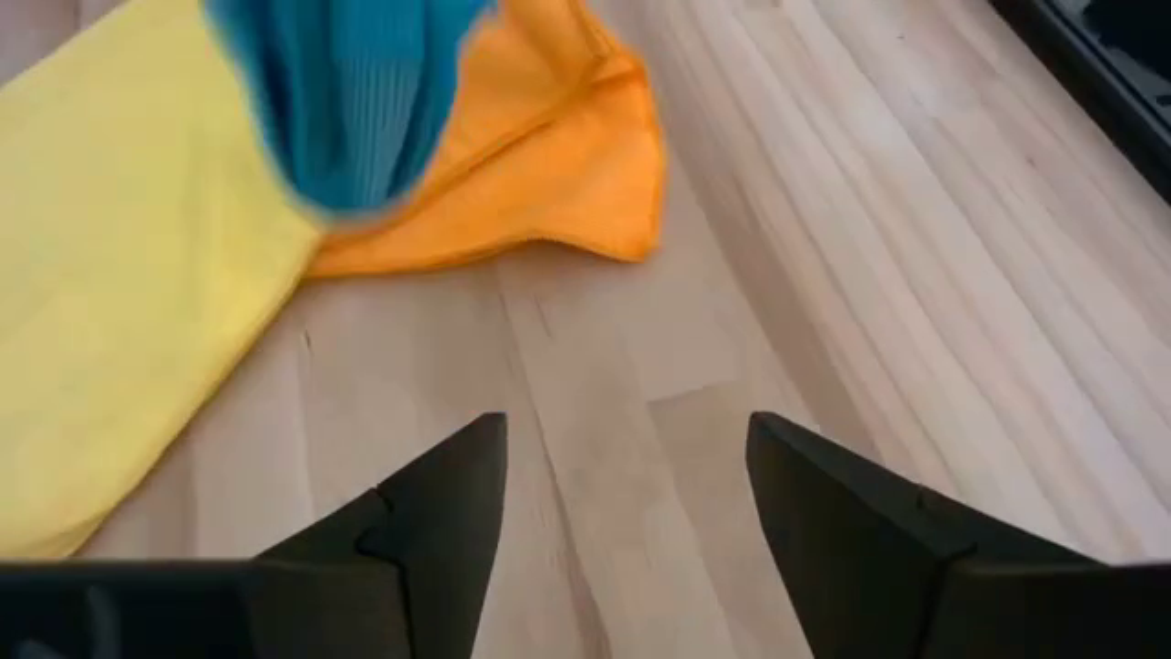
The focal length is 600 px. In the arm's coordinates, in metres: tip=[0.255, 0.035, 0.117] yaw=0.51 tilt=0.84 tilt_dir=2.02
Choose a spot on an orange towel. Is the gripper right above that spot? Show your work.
Orange towel: at (546, 172)
Spot straight below the gripper: (582, 545)
Error right in the image ≈ -0.021 m
Error up in the image ≈ 0.177 m
Image right, in the arm's axes = (cos(yaw), sin(yaw)) = (cos(0.51), sin(0.51)) = (0.873, 0.488)
Image up, in the arm's axes = (-sin(yaw), cos(yaw)) = (-0.488, 0.873)
Move = error right × image right + error up × image up = -0.021 × (0.873, 0.488) + 0.177 × (-0.488, 0.873) = (-0.105, 0.144) m
New position = tip + move = (0.255, 0.035) + (-0.105, 0.144) = (0.150, 0.179) m
Length of the move = √((-0.105)² + 0.144²) = 0.178 m
Lined up (within 0.02 m)? 0.178 ≥ 0.02, so no
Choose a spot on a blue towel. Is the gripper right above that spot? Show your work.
Blue towel: at (348, 63)
Spot straight below the gripper: (582, 545)
Error right in the image ≈ -0.067 m
Error up in the image ≈ 0.085 m
Image right, in the arm's axes = (cos(yaw), sin(yaw)) = (cos(0.51), sin(0.51)) = (0.873, 0.488)
Image up, in the arm's axes = (-sin(yaw), cos(yaw)) = (-0.488, 0.873)
Move = error right × image right + error up × image up = -0.067 × (0.873, 0.488) + 0.085 × (-0.488, 0.873) = (-0.100, 0.042) m
New position = tip + move = (0.255, 0.035) + (-0.100, 0.042) = (0.155, 0.077) m
Length of the move = √((-0.100)² + 0.042²) = 0.108 m
Lined up (within 0.02 m)? 0.108 ≥ 0.02, so no
